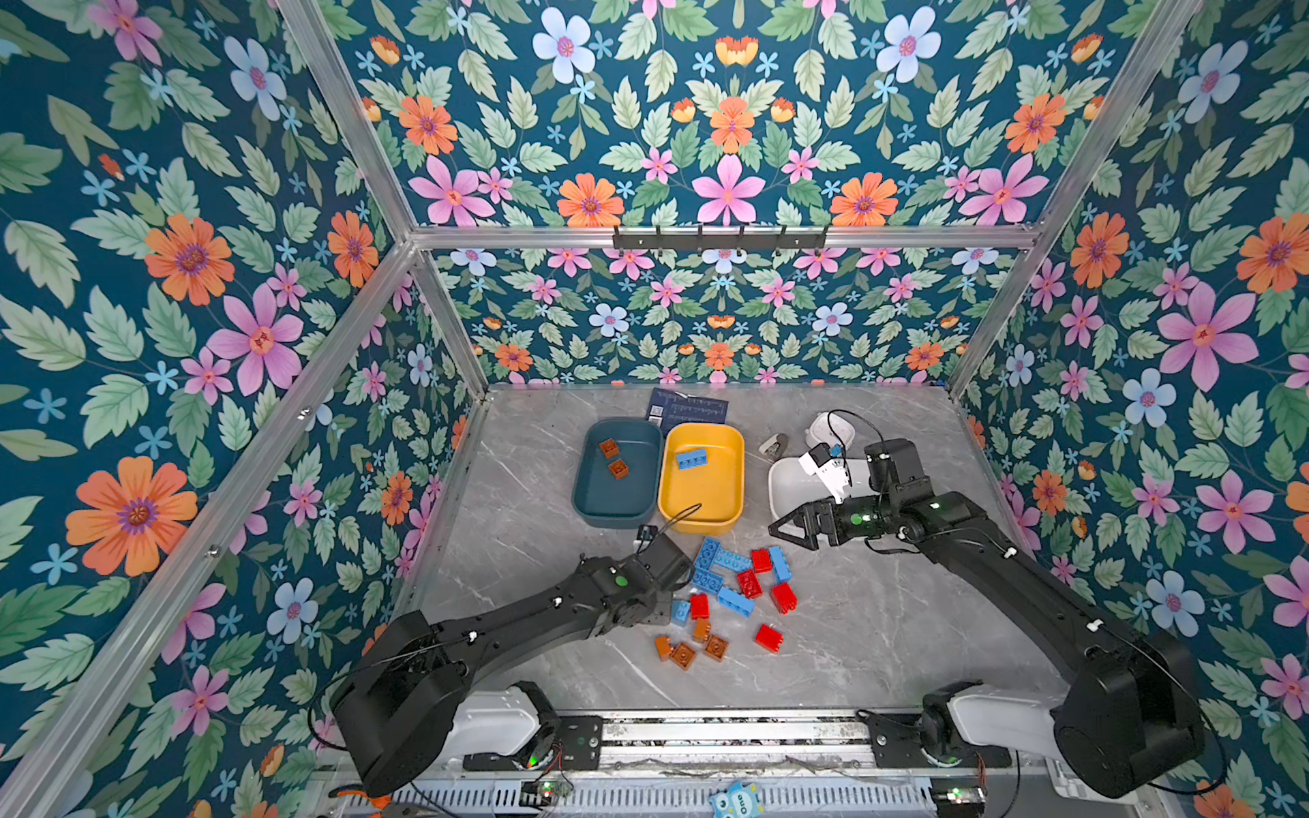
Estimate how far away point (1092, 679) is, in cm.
40.8
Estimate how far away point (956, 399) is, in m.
1.257
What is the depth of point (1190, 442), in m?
0.686
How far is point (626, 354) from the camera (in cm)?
118.9
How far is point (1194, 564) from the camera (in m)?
0.689
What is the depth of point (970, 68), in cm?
75.0
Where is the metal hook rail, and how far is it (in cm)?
(625, 237), 93.0 cm
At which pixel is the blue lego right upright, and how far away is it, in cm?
(781, 566), 90.3 cm
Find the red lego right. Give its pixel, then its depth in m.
(787, 600), 0.883 m
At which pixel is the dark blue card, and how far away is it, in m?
(668, 407), 1.166 m
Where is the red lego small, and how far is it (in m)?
(700, 601), 0.869 m
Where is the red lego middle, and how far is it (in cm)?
(750, 586), 89.9 cm
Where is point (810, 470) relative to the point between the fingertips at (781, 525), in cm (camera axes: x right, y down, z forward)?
3.5, -9.0, -4.0
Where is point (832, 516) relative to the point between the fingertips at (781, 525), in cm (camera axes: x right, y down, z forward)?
5.4, -3.0, -9.3
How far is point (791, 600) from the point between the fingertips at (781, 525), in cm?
17.9
